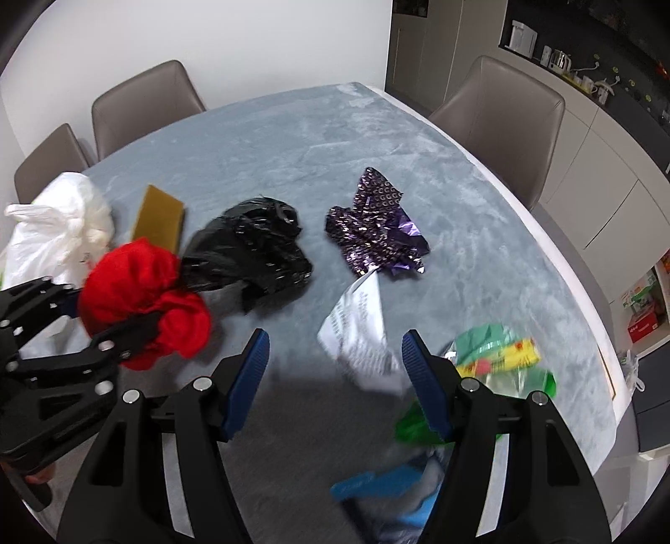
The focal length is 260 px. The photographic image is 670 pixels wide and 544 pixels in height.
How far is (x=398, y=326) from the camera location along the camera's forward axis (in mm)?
185

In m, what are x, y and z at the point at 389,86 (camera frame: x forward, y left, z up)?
(2.478, -0.666, 2.181)

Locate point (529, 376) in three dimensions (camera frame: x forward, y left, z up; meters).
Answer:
(0.103, -0.108, -0.059)

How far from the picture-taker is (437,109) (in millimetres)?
773

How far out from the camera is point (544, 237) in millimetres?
251

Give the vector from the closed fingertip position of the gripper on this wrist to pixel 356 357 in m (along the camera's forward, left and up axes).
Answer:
(0.008, -0.011, -0.013)

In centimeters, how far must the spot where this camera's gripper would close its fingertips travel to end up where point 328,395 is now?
5.6

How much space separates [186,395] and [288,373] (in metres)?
0.107

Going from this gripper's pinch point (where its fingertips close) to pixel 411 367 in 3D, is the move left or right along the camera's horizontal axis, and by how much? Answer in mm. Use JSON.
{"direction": "right", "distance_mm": 33}

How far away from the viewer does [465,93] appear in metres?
0.696

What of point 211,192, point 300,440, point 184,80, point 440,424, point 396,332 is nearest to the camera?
point 440,424

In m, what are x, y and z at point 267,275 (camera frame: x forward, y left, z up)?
(0.163, 0.042, -0.004)

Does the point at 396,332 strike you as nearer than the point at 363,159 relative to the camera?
Yes

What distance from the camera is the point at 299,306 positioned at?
0.638ft

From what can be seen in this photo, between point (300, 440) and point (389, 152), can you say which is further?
point (389, 152)

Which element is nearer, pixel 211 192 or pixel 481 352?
pixel 481 352

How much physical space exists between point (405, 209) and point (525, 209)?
19.5 cm

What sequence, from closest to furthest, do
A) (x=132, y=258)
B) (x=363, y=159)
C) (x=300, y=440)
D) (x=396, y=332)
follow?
(x=132, y=258) < (x=300, y=440) < (x=396, y=332) < (x=363, y=159)

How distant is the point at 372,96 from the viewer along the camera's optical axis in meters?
0.429

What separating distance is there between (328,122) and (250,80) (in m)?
0.738

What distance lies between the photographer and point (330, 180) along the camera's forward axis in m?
0.273

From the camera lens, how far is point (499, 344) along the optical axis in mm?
119

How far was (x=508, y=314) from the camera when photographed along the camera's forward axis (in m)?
0.186

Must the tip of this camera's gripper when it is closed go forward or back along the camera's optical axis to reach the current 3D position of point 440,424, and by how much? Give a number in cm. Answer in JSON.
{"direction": "back", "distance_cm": 6.2}

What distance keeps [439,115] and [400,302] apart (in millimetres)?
890

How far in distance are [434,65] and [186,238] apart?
8.687 ft
